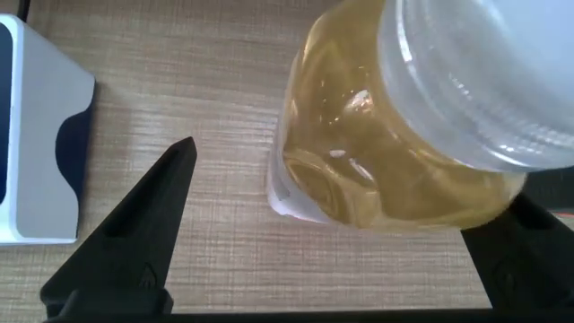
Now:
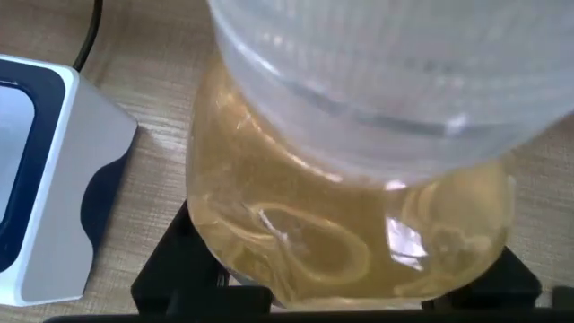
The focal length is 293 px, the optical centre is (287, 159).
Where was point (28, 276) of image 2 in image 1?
[21, 215]
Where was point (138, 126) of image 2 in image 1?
[96, 82]
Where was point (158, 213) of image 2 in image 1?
[133, 160]
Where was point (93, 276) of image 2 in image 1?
[83, 224]
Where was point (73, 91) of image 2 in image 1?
[21, 39]
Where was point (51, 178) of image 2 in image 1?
[20, 125]
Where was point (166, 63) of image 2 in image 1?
[111, 17]
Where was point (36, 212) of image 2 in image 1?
[13, 156]
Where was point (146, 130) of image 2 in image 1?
[105, 85]
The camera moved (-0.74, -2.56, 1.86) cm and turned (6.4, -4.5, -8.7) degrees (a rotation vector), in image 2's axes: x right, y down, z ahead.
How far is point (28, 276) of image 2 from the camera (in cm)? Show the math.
In image 1: (21, 215)
Lens distortion: small
Without the rotation = (21, 215) rotated by (-6.4, 4.5, 8.7) degrees = (48, 207)
Disparity in y = 207 − 276 = -69 px
Pixels from centre = 207 − 159 = 48 px
Depth = (focal length × move down − pixels from centre × move ahead) ÷ disparity = (293 × (-2.56) − 48 × 1.86) ÷ (-69) = (-750.08 − 89.28) ÷ (-69) = -839.36 ÷ (-69) = 12.2 cm
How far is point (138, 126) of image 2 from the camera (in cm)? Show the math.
In image 1: (96, 82)
Lens distortion: small
Without the rotation = (96, 82) rotated by (-6.4, 4.5, 8.7) degrees = (142, 94)
Disparity in y = 94 − 126 = -32 px
Pixels from centre = 94 − 159 = -65 px
Depth = (focal length × move down − pixels from centre × move ahead) ÷ disparity = (293 × (-2.56) − (-65) × 1.86) ÷ (-32) = (-750.08 − (-120.9)) ÷ (-32) = -629.18 ÷ (-32) = 19.7 cm
